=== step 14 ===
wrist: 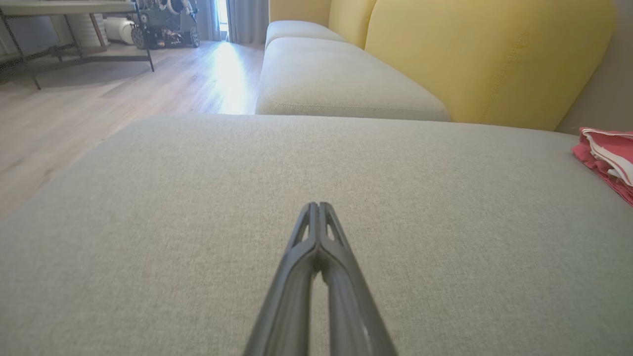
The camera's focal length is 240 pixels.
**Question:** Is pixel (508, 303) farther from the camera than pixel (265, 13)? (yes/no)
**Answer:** no

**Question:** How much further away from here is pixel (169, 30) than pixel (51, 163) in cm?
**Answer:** approx. 175 centimeters

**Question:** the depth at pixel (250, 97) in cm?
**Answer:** approx. 163 centimeters

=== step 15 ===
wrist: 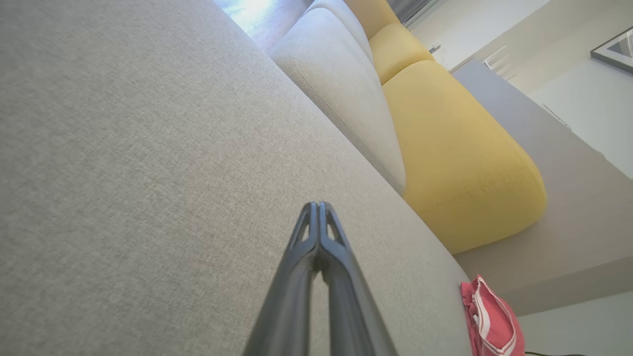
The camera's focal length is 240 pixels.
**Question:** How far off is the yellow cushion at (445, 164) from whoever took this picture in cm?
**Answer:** approx. 82 centimeters

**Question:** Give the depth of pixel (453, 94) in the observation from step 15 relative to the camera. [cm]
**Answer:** approx. 105 centimeters

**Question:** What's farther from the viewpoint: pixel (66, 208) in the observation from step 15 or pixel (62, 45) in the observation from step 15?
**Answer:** pixel (62, 45) in the observation from step 15

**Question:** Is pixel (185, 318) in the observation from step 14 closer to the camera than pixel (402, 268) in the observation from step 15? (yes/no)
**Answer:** yes

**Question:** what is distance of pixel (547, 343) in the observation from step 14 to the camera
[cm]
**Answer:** approx. 18 centimeters

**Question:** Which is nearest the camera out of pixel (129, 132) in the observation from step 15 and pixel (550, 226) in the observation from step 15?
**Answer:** pixel (129, 132) in the observation from step 15

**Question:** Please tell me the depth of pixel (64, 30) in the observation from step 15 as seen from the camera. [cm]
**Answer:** approx. 16 centimeters

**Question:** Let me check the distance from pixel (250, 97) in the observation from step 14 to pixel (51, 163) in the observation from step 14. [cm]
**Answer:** approx. 108 centimeters

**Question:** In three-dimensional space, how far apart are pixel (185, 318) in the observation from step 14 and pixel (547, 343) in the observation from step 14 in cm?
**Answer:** approx. 27 centimeters

